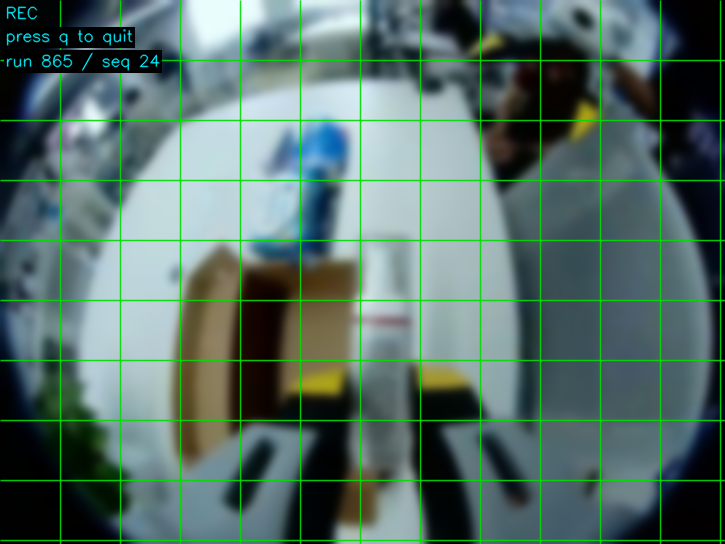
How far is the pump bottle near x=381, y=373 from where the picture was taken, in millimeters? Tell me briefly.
About 99 mm.
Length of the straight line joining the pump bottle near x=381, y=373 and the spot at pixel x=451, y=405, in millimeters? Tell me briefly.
Roughly 38 mm.
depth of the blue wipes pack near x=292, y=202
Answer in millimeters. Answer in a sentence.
Its depth is about 308 mm.
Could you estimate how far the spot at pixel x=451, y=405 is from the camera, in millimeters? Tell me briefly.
Looks like 68 mm.
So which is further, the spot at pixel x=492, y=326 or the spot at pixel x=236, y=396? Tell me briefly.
The spot at pixel x=492, y=326.
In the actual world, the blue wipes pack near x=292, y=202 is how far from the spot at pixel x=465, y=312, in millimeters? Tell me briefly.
approx 277 mm
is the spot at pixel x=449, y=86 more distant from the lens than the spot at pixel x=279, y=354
Yes.
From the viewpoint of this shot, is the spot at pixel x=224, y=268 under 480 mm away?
Yes.
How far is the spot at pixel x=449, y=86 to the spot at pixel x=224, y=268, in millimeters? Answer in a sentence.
My estimate is 771 mm.
